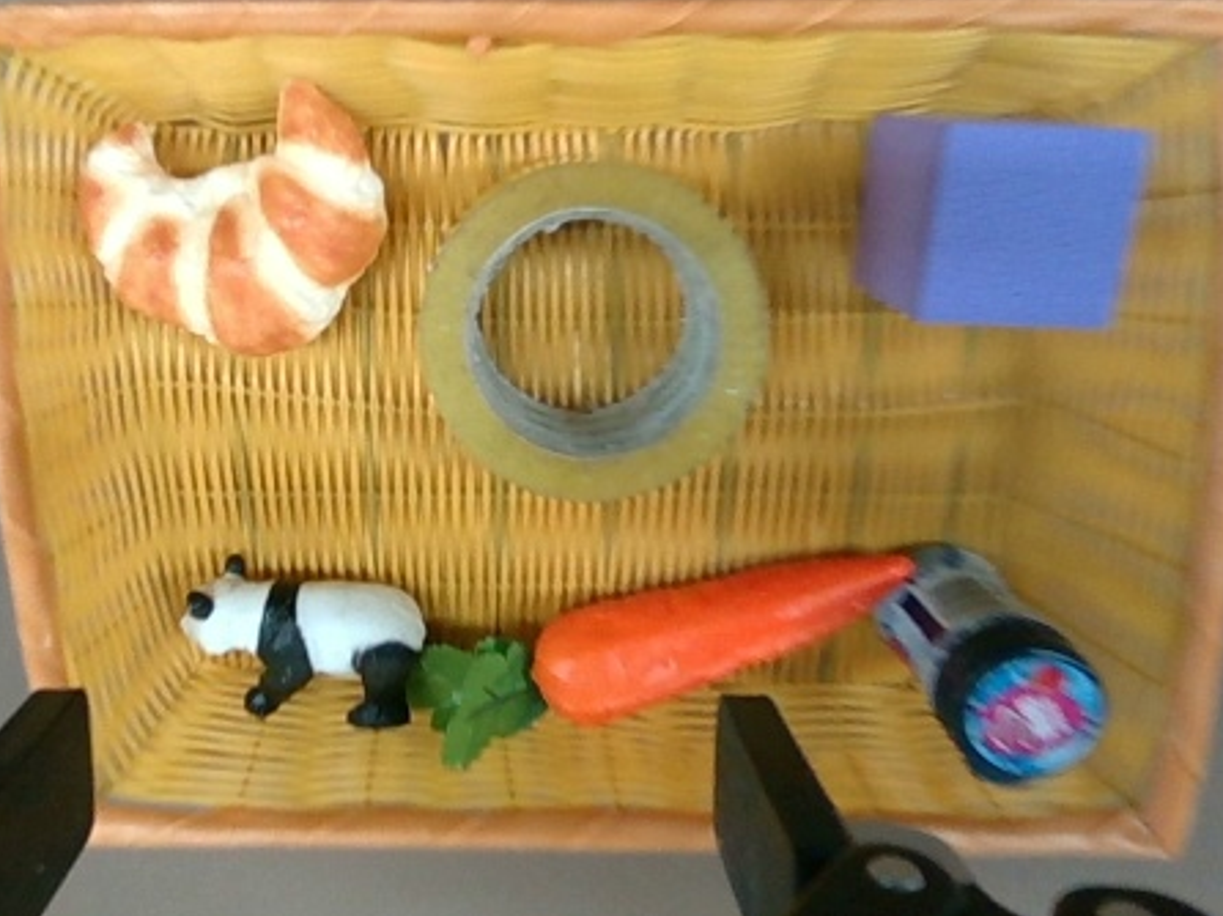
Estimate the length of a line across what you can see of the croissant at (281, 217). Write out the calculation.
Real size ≈ 9.5 cm
Edges: (102, 264), (381, 192)
Size in the image = sqrt((381 - 102)^2 + (264 - 192)^2) = 288 px
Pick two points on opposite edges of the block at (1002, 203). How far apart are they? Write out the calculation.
Real size ≈ 6.1 cm
Edges: (993, 324), (1009, 119)
Size in the image = sqrt((1009 - 993)^2 + (324 - 119)^2) = 206 px
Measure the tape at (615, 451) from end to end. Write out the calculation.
Real size ≈ 11.1 cm
Edges: (420, 331), (766, 331)
Size in the image = 766 - 420 = 346 px
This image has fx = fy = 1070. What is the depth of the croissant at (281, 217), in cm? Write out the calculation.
Depth = focal length * real size / size in the image = 1070 * 9.5 / 288 = 35.3 cm
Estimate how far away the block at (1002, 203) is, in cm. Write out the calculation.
Depth = focal length * real size / size in the image = 1070 * 6.1 / 206 = 31.7 cm
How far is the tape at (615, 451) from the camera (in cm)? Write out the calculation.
Depth = focal length * real size / size in the image = 1070 * 11.1 / 346 = 34.3 cm
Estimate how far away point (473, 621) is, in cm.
41.6
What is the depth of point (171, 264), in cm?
34.4
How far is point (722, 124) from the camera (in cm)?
36.9
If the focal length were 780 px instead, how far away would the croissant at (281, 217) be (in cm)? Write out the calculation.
Depth = focal length * real size / size in the image = 780 * 9.5 / 288 = 25.7 cm
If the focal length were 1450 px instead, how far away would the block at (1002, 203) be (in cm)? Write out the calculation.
Depth = focal length * real size / size in the image = 1450 * 6.1 / 206 = 42.9 cm
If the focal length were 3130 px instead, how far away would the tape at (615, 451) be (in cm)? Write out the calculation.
Depth = focal length * real size / size in the image = 3130 * 11.1 / 346 = 100.4 cm
